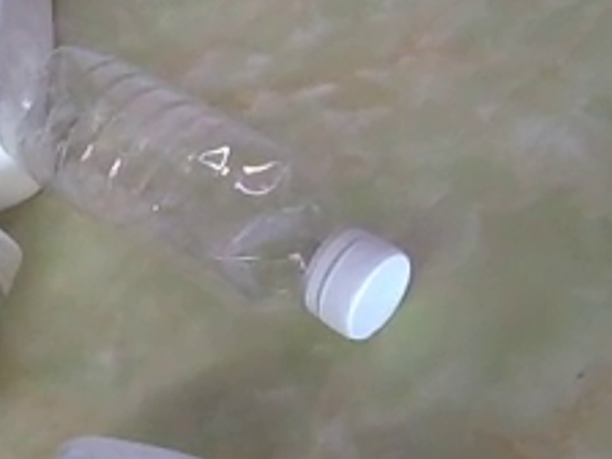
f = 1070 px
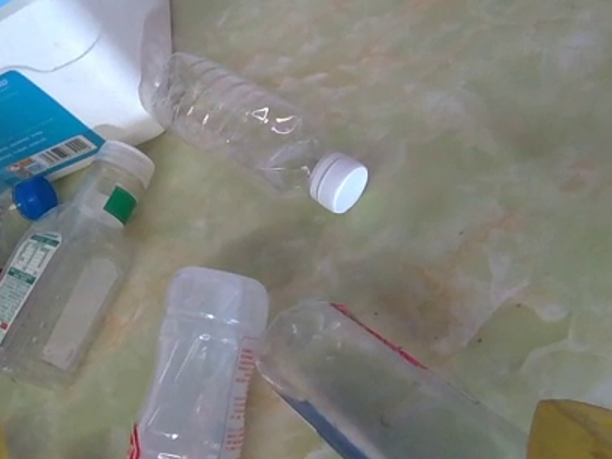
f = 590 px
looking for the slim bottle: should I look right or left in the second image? Left
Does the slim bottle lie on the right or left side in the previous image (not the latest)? Left
